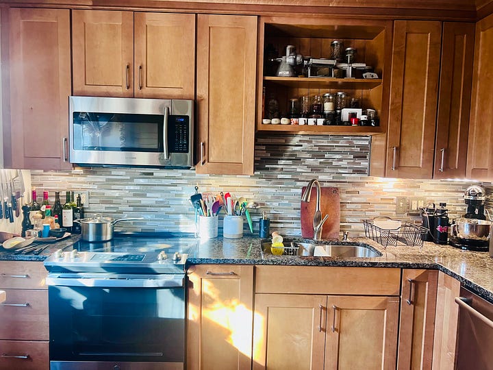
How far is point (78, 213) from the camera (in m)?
2.39
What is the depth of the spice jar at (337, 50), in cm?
227.7
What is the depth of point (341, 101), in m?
2.32
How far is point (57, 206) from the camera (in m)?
2.38
